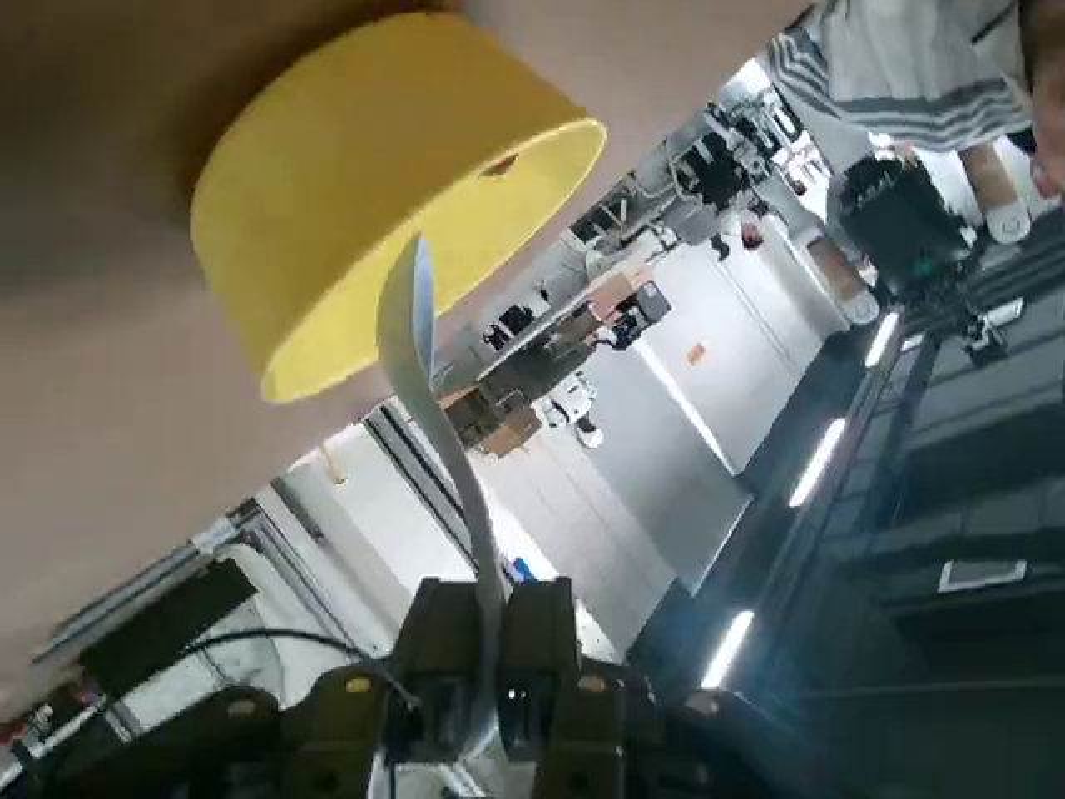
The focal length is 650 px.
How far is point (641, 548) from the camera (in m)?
5.667
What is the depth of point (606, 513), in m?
5.584
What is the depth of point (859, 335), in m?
7.054
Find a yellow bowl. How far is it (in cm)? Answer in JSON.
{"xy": [408, 129], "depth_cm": 12.9}
